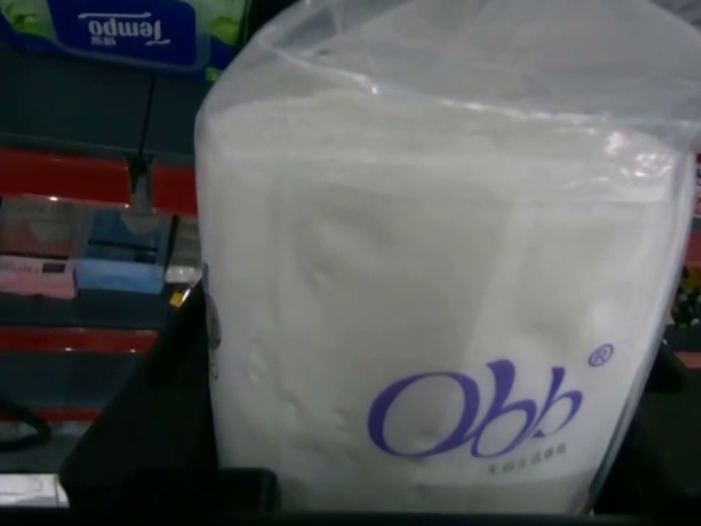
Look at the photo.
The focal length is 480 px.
<question>Give me the range from the camera to pixel 140,342. Report lengths in cm.</question>
<answer>approx. 70.7 centimetres</answer>
<question>Report the depth value at pixel 75,234. Report lengths in cm.</question>
<answer>approx. 68.8 centimetres</answer>
<question>Compared with pixel 25,347, is pixel 186,72 closer to the camera? Write 1 for yes and 0 for no.</question>
<answer>1</answer>
<question>I'm wondering how far pixel 50,339 is from pixel 186,72. Report lengths in cm.</question>
<answer>approx. 49.5 centimetres</answer>
<question>how far away is pixel 37,392 from the camera in this shot
Report lengths in cm.</question>
<answer>approx. 94.4 centimetres</answer>
<question>Looking at this photo, what's the depth of pixel 50,339 (cm)?</question>
<answer>approx. 68.1 centimetres</answer>
